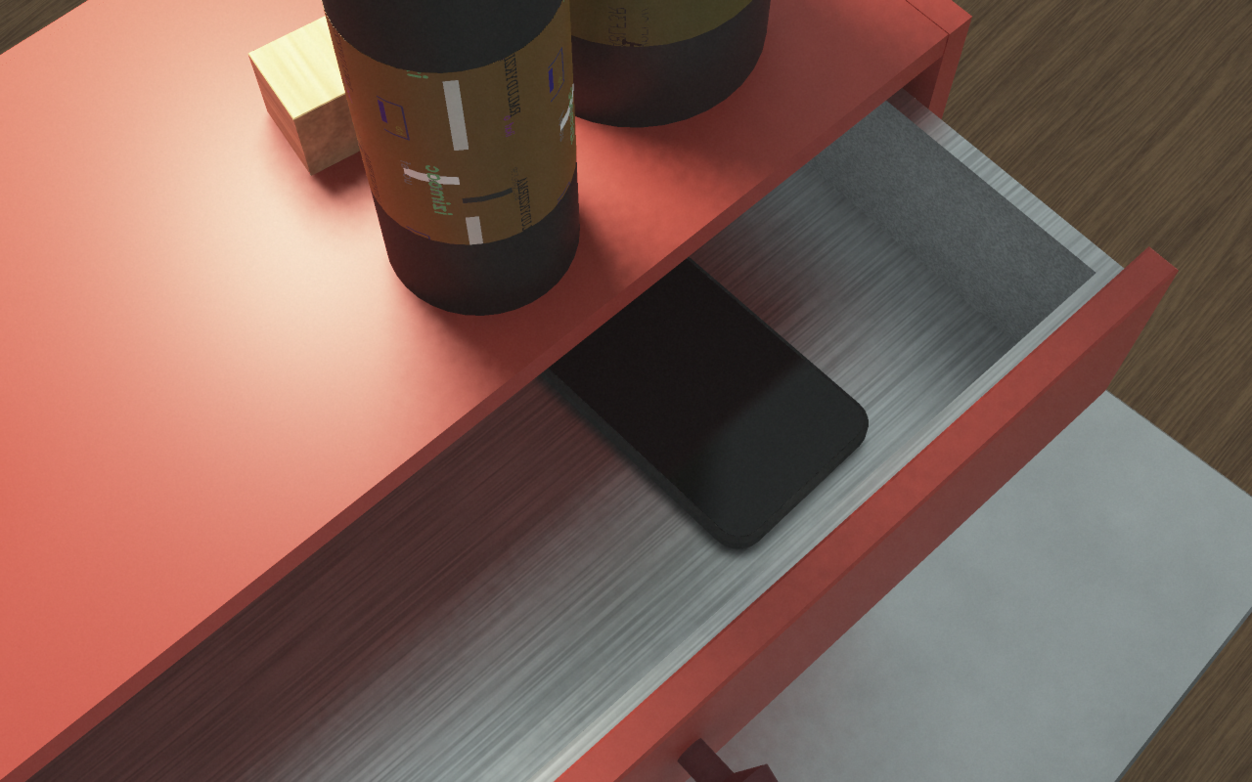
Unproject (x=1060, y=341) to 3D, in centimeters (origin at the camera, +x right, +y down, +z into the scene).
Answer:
(13.3, -1.5, 47.8)

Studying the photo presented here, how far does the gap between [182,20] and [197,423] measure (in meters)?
0.15

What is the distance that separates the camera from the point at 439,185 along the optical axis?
406mm

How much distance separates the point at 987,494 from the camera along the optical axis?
21.08 inches

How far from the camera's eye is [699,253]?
59.1 centimetres

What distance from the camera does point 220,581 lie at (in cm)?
43.0

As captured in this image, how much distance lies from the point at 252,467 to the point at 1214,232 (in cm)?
177.5

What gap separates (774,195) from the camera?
0.60 m

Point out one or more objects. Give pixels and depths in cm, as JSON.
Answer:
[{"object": "phone", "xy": [711, 405], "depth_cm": 55.3}]

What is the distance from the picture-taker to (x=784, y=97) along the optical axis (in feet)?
1.65

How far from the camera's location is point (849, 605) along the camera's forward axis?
490mm

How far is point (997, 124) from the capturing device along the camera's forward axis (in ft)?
6.76

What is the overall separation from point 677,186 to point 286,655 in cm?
20.2

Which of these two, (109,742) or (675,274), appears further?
(675,274)

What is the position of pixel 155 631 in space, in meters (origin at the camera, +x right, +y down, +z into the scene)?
(-0.128, 0.065, 0.423)

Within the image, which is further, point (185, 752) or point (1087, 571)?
point (1087, 571)

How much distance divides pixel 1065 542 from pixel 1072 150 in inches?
50.33

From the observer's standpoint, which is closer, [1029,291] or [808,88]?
[808,88]
